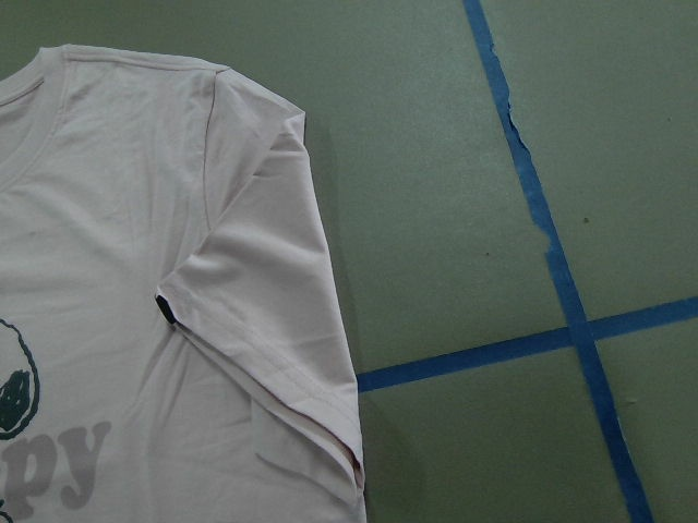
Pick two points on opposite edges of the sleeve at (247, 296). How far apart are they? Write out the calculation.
Physical span ≈ 22.7 cm
Edge pixels: (211, 110), (280, 465)
Apparent span = sqrt((280 - 211)^2 + (465 - 110)^2) = 362 px
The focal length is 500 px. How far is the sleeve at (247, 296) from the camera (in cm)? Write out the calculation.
Depth = focal length * physical span / apparent span = 500 * 22.7 / 362 = 31.4 cm
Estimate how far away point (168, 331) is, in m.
0.303
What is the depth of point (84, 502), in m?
0.286
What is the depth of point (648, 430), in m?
0.243
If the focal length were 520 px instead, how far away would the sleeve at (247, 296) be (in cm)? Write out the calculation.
Depth = focal length * physical span / apparent span = 520 * 22.7 / 362 = 32.6 cm
